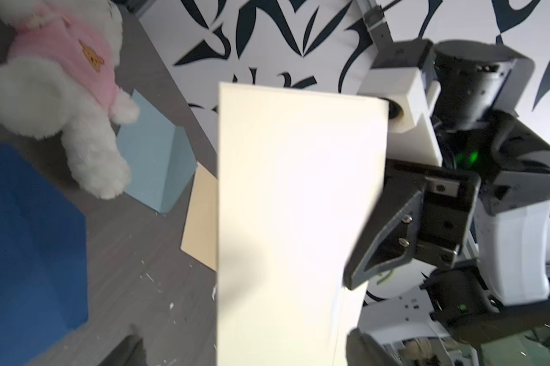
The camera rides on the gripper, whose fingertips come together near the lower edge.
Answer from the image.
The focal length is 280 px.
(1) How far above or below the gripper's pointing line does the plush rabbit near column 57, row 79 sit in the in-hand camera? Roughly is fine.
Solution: Up by 2 in.
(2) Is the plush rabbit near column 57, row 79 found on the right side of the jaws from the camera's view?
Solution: No.
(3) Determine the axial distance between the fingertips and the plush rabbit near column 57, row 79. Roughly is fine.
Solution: 10 in.
